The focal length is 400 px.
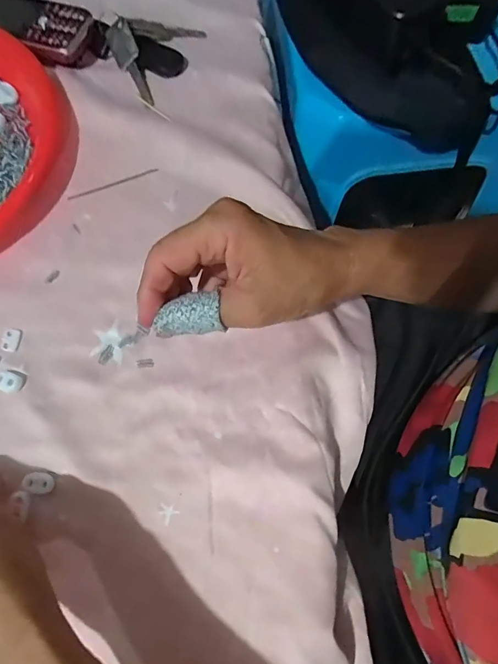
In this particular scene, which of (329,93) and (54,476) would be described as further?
(329,93)

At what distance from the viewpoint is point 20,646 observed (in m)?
0.17

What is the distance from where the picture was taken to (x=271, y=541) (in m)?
0.26

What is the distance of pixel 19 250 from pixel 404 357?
335 mm

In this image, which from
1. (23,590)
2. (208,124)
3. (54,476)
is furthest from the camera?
(208,124)

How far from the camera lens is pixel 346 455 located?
308 mm

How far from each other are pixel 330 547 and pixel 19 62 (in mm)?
481

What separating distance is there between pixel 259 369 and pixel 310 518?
11.6cm

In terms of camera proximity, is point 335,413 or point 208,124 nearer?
point 335,413

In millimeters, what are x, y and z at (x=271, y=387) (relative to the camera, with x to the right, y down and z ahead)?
(17, 45, 300)

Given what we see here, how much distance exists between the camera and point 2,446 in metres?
0.28

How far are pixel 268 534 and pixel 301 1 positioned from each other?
46.2cm

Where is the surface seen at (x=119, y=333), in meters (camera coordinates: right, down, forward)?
(-0.104, 0.005, 0.322)

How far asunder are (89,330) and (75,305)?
25mm

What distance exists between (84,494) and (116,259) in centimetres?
19.2

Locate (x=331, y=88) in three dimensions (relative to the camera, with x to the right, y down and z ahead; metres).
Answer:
(0.076, -0.220, 0.434)

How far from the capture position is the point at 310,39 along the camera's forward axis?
0.44m

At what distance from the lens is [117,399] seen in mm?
299

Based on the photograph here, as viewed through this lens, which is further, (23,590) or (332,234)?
(332,234)

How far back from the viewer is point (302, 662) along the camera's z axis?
0.23 meters

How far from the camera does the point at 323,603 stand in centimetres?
24.2

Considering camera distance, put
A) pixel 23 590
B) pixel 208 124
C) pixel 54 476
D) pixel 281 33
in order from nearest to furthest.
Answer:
pixel 23 590 → pixel 54 476 → pixel 208 124 → pixel 281 33

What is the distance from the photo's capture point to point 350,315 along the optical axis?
35.0 centimetres
